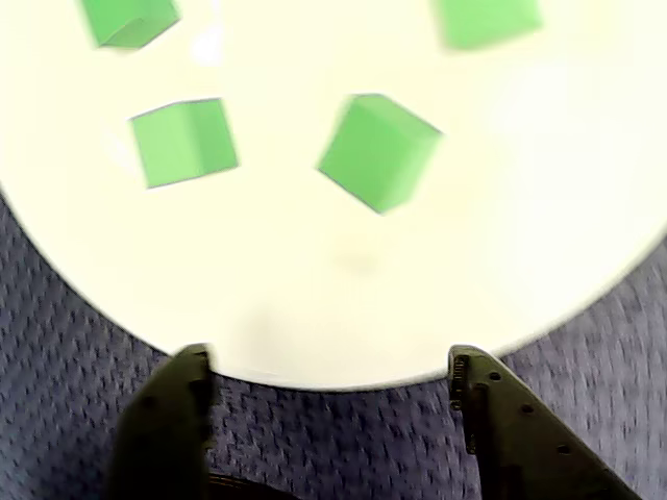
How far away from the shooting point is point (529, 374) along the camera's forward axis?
0.163 m

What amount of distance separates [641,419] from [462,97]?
0.113 m

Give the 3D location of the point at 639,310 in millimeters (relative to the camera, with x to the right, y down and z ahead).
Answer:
(76, 19, 149)

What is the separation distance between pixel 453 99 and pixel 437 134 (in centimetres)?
1.2

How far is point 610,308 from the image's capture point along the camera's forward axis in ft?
0.500

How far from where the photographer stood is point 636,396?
152 millimetres

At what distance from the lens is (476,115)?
160mm

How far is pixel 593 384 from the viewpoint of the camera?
157 mm

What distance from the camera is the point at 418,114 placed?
166mm

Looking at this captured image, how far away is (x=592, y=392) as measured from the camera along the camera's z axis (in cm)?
15.7

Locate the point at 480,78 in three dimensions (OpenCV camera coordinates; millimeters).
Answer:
(31, -49, 157)

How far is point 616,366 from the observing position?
15.4 cm

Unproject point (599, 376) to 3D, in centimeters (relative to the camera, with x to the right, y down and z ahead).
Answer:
(6.7, 3.9, 15.6)

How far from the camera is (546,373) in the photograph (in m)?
0.162
